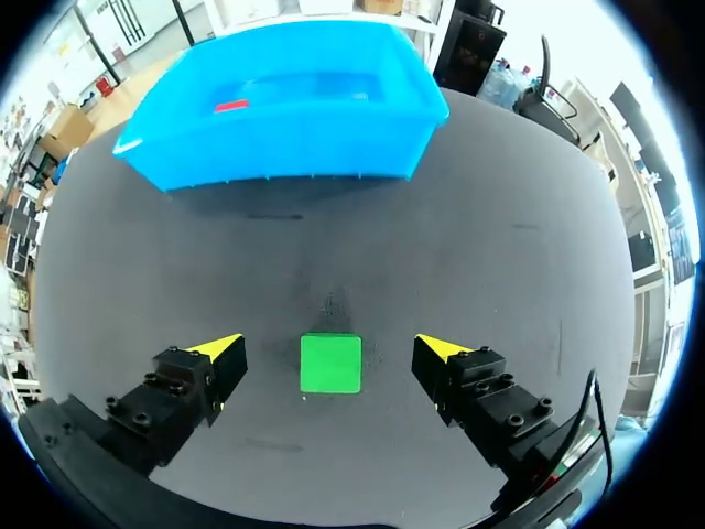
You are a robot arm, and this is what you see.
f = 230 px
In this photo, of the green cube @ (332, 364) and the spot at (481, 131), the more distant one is the spot at (481, 131).
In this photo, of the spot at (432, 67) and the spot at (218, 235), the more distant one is the spot at (432, 67).
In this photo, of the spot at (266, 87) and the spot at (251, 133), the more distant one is the spot at (266, 87).
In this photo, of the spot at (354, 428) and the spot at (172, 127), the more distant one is the spot at (354, 428).
